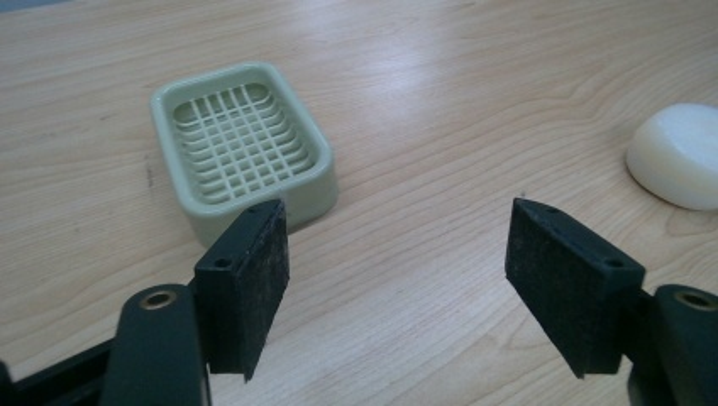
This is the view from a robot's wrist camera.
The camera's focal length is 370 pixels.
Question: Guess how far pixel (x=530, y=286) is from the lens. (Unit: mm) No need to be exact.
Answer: 89 mm

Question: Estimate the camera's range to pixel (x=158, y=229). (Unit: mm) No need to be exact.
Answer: 208 mm

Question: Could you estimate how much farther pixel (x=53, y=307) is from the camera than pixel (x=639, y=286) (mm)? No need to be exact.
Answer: 114 mm

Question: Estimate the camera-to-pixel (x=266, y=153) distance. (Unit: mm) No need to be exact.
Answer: 222 mm

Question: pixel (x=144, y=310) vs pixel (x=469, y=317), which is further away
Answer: pixel (x=469, y=317)

